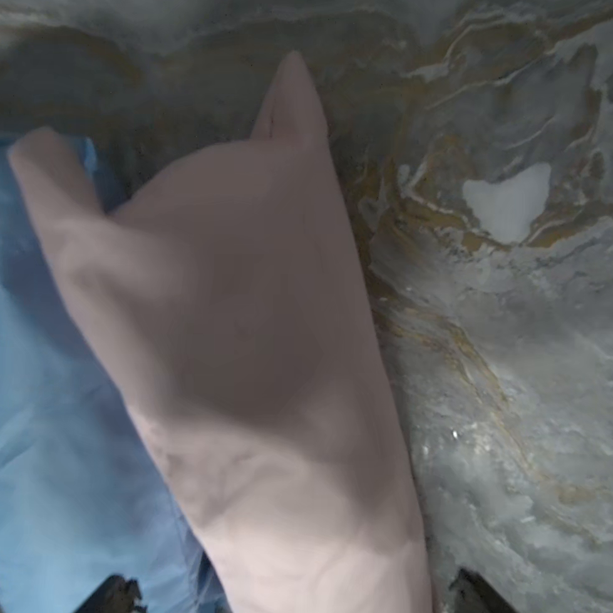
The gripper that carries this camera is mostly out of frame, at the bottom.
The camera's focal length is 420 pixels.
How much do the fingers need to go left or right to get in line with the blue sleeve at pixel (x=24, y=383)? No need to be exact. 0.06m to the left
From the fingertips, how would one move along the gripper's axes to arrive at the pink sleeve at pixel (x=253, y=383)? No need to be exact. 0.01m to the left; 0.05m up; 0.01m forward
According to the camera on the gripper, do we move up or down to point at the blue sleeve at pixel (x=24, y=383)? up
how much further forward from the gripper tips to the blue sleeve at pixel (x=24, y=383)
No need to be exact. 0.02m
